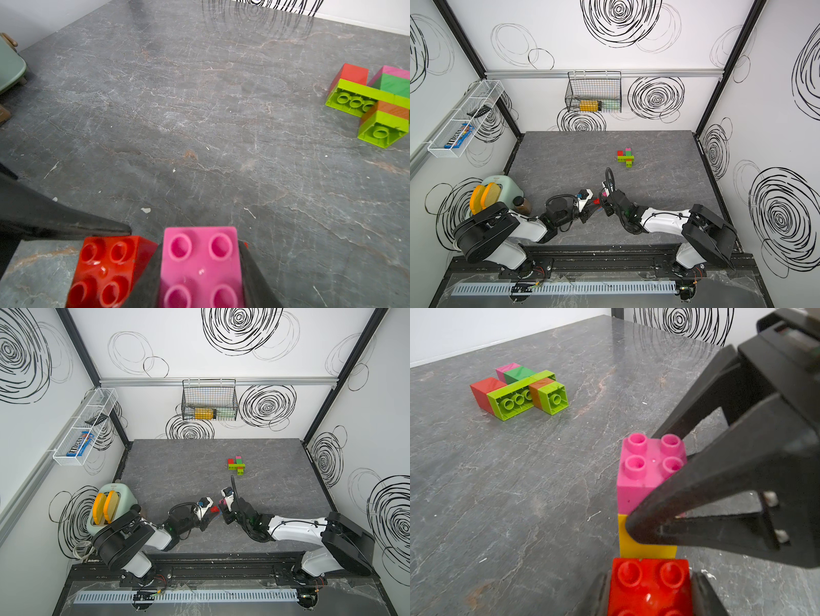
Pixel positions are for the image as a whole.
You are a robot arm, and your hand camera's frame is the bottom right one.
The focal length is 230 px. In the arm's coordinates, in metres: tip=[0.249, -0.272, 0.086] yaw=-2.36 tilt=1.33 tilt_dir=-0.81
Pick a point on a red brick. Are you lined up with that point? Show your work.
Red brick: at (649, 597)
Going straight down, the gripper lands at: (650, 592)
Offset right in the picture ~ -0.001 m
Offset up in the picture ~ -0.005 m
Picture right, in the arm's axes = (cos(yaw), sin(yaw)) = (cos(-2.36), sin(-2.36)) = (-0.710, -0.704)
Picture up, in the arm's axes = (-sin(yaw), cos(yaw)) = (0.704, -0.710)
Move = offset right * picture right + offset up * picture up = -0.001 * (-0.710, -0.704) + (-0.005) * (0.704, -0.710) = (-0.003, 0.004) m
Goal = tip + move = (0.249, -0.272) + (-0.003, 0.004) = (0.246, -0.268) m
Distance to move = sqrt((-0.003)**2 + 0.004**2) = 0.005 m
Lined up (within 0.02 m)? 0.005 < 0.02, so yes
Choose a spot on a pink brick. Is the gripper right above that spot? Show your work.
Pink brick: at (649, 467)
Going straight down, the gripper lands at: (650, 592)
Offset right in the picture ~ -0.002 m
Offset up in the picture ~ 0.037 m
Picture right, in the arm's axes = (cos(yaw), sin(yaw)) = (cos(-2.36), sin(-2.36)) = (-0.710, -0.704)
Picture up, in the arm's axes = (-sin(yaw), cos(yaw)) = (0.704, -0.710)
Move = offset right * picture right + offset up * picture up = -0.002 * (-0.710, -0.704) + 0.037 * (0.704, -0.710) = (0.027, -0.025) m
Goal = tip + move = (0.249, -0.272) + (0.027, -0.025) = (0.276, -0.297) m
Distance to move = sqrt(0.027**2 + (-0.025)**2) = 0.037 m
Lined up (within 0.02 m)? 0.037 >= 0.02, so no
